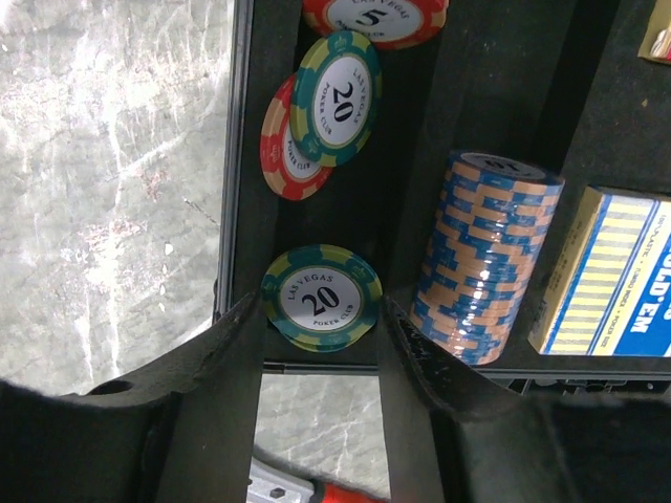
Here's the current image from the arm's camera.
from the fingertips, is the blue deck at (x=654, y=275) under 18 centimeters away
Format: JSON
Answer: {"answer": true}
